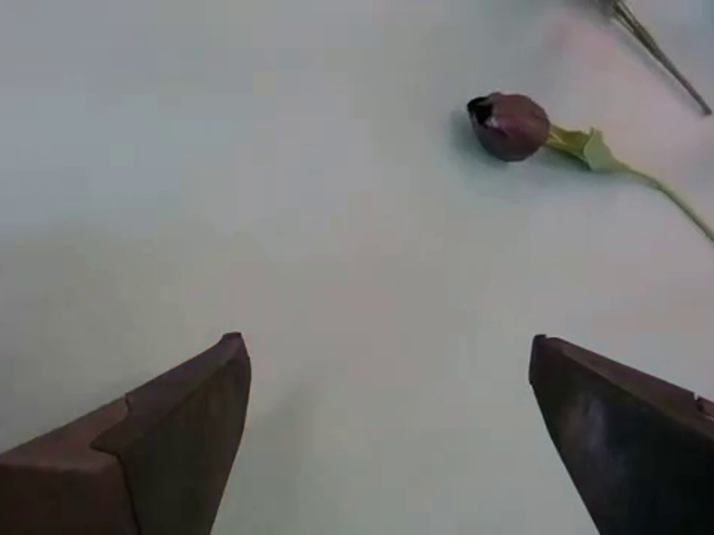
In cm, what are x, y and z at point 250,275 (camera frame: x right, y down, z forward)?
(-4.1, 0.3, 18.6)

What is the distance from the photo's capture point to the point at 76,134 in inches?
6.75

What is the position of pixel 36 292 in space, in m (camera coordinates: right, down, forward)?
(-0.101, 0.008, 0.150)

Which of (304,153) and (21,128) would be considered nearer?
(21,128)

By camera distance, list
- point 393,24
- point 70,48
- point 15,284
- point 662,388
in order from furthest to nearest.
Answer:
point 393,24 → point 70,48 → point 15,284 → point 662,388

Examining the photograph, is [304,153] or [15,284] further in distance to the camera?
[304,153]

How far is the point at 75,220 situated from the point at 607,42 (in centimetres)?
42.0

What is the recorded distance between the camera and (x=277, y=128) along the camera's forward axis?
0.702 feet

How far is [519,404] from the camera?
0.230 meters

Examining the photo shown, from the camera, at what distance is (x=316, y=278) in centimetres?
20.0

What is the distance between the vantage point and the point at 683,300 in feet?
1.080

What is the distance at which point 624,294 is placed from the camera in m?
0.298

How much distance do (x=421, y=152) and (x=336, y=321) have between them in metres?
0.108

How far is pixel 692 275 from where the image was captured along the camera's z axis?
34.5cm

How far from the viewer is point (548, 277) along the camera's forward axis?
0.269m

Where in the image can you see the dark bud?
(509, 122)

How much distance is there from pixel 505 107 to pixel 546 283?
3.83 inches

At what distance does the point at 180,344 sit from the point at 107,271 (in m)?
0.035
